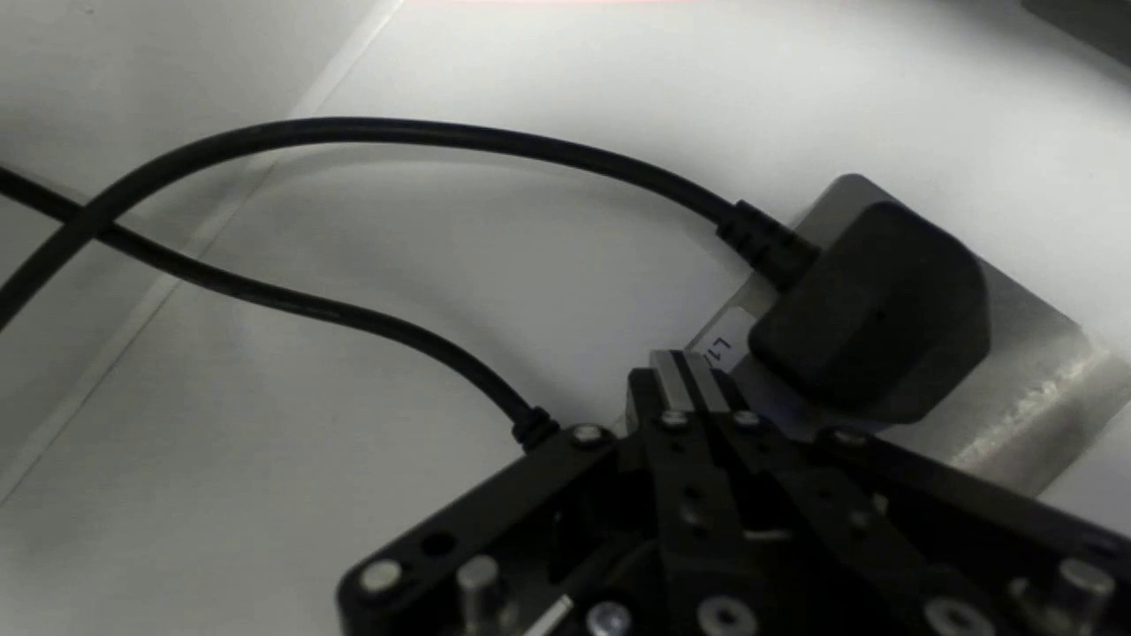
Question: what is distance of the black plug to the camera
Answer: about 0.139 m

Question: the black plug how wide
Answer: about 0.049 m

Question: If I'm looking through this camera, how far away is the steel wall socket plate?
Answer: about 0.150 m

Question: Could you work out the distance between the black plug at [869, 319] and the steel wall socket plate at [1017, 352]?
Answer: about 0.045 m

